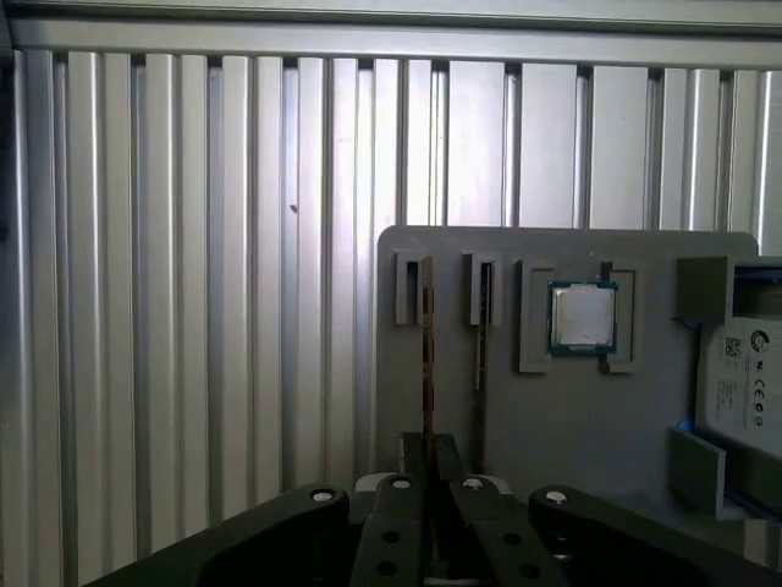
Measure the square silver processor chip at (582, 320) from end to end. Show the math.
Physical span ~ 3.6 cm
Edge pixels: (582, 353), (583, 283)
Apparent span = sqrt((583 - 582)**2 + (353 - 283)**2) = 70 px
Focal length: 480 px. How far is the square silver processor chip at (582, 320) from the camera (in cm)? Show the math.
Distance = focal length * physical span / apparent span = 480 * 3.6 / 70 = 24.7 cm
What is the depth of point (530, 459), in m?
0.259
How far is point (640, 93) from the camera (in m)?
0.259
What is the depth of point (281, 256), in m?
0.258
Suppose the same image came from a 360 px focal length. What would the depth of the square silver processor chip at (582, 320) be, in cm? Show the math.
Distance = focal length * physical span / apparent span = 360 * 3.6 / 70 = 18.5 cm
